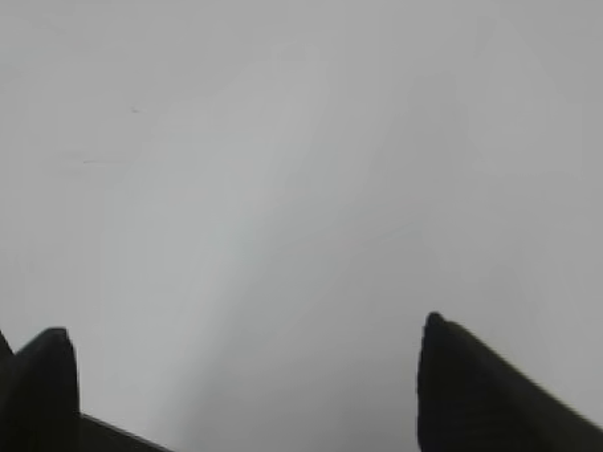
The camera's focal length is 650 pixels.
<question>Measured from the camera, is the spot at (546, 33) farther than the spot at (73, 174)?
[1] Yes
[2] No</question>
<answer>1</answer>
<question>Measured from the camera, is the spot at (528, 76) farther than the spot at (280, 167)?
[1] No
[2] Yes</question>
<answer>2</answer>
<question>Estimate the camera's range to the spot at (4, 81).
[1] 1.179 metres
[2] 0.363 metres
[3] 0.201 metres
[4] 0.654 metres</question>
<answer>2</answer>
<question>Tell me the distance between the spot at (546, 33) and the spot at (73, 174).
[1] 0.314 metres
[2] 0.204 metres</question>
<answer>1</answer>
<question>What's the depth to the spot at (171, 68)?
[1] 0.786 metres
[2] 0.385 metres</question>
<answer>2</answer>
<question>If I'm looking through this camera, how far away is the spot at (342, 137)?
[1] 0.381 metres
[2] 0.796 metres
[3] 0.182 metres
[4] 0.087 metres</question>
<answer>1</answer>
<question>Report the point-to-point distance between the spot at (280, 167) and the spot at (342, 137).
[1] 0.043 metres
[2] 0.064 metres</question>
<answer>1</answer>
